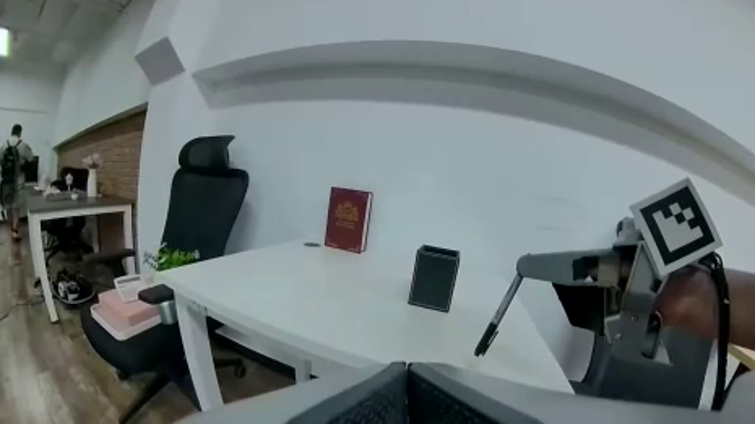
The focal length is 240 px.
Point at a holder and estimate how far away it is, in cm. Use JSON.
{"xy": [434, 278], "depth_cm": 48.6}
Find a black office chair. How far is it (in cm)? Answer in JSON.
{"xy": [197, 215], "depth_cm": 85.2}
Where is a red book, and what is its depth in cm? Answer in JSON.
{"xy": [349, 220], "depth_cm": 86.0}
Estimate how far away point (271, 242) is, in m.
1.03
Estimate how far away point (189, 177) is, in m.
0.88
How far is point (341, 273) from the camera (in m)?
0.63
